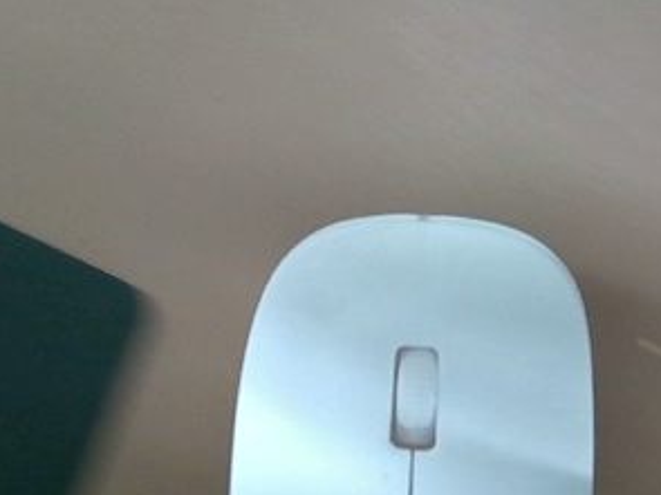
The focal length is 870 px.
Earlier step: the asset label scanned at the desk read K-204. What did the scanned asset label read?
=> K-204
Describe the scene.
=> A pale computer mouse with a scroll wheel lies on a plain brownish surface, partly cut off by the bottom edge. To the left is the corner of a dark, greenish flat-looking object, also only partly in view.
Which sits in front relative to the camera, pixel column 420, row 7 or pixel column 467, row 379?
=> Pixel column 467, row 379
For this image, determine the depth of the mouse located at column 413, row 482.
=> About 13.4 cm
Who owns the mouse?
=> I can't tell who owns it from the photo.
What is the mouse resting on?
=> A brownish flat surface.
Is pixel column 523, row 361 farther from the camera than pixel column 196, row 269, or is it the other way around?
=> Pixel column 196, row 269
